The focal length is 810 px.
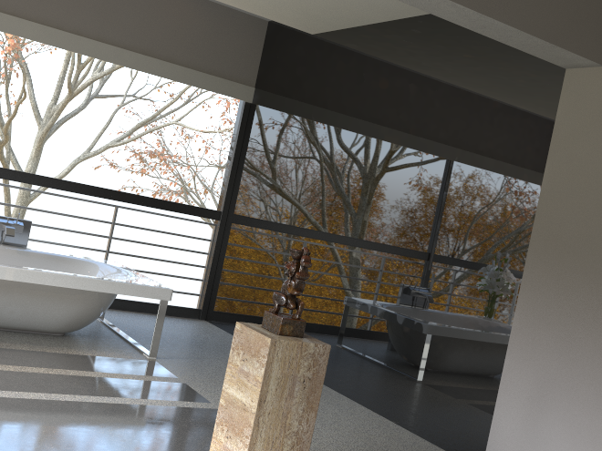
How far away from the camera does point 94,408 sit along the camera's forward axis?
4.24 meters

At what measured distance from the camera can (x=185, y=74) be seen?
757 cm

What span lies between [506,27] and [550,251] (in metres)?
1.24

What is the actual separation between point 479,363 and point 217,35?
4.38 m

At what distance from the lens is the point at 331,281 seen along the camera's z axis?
617 centimetres

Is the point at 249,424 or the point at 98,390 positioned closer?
the point at 249,424

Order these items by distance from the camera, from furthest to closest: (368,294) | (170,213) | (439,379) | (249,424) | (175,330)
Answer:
(170,213), (175,330), (368,294), (439,379), (249,424)

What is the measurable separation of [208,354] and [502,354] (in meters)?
2.56

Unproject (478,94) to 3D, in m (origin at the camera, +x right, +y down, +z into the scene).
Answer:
(1.13, -0.83, 5.09)

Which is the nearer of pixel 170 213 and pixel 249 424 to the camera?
pixel 249 424

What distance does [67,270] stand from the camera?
647 centimetres

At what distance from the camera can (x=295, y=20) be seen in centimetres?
675

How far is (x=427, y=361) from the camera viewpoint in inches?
200

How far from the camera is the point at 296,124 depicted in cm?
708

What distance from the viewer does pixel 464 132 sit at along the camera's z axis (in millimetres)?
5141

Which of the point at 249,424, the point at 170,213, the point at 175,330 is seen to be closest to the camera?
the point at 249,424

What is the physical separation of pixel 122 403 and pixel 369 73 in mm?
3157

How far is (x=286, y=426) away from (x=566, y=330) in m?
1.72

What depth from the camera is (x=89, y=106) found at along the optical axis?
892cm

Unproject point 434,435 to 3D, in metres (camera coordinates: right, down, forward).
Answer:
(0.81, 1.28, 4.90)

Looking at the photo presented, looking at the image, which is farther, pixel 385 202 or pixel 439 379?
pixel 385 202

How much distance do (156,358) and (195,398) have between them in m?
1.00

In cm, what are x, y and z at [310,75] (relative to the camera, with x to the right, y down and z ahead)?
(8, -131, 702)
